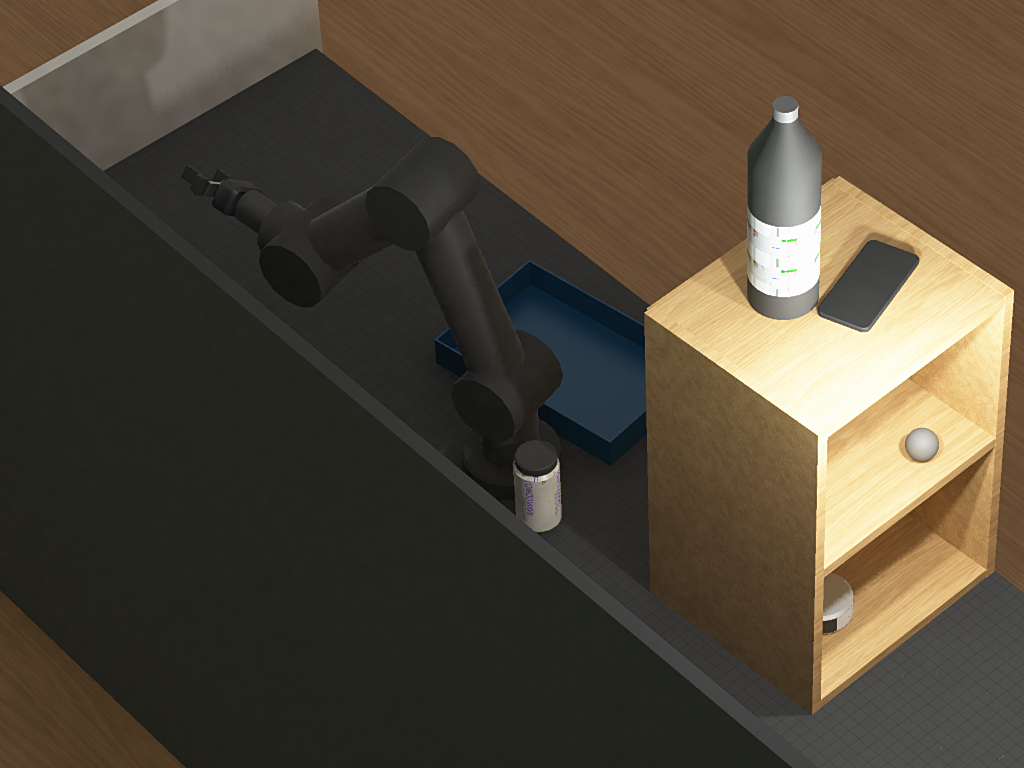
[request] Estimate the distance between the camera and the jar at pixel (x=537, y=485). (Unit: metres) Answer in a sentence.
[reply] The camera's distance to the jar at pixel (x=537, y=485) comes out to 5.27 m.
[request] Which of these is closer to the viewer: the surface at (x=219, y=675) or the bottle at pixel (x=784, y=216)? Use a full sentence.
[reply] Of the two, the surface at (x=219, y=675) and the bottle at pixel (x=784, y=216), the one nearest the camera is the bottle at pixel (x=784, y=216).
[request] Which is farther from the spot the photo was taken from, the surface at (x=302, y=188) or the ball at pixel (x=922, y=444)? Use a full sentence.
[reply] Of the surface at (x=302, y=188) and the ball at pixel (x=922, y=444), the one with the larger depth is the surface at (x=302, y=188).
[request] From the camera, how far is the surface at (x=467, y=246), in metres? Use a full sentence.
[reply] The estimated depth of the surface at (x=467, y=246) from the camera is 5.19 m.
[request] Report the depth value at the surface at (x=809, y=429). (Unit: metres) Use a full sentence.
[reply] From the look of it, the surface at (x=809, y=429) is 4.75 m from the camera.
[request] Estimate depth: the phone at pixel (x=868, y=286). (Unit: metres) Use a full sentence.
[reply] The phone at pixel (x=868, y=286) lies at roughly 4.90 m from the camera.
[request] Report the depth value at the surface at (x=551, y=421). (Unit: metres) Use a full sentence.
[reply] Relative to the camera, the surface at (x=551, y=421) sits at a depth of 5.46 m.
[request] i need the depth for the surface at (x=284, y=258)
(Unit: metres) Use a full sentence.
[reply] The estimated depth of the surface at (x=284, y=258) from the camera is 5.29 m.
